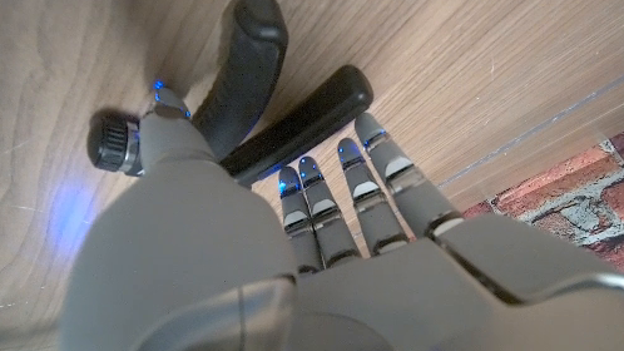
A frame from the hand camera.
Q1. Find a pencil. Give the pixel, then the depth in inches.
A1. This photo doesn't show any pencil.

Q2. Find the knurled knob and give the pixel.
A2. (110, 141)

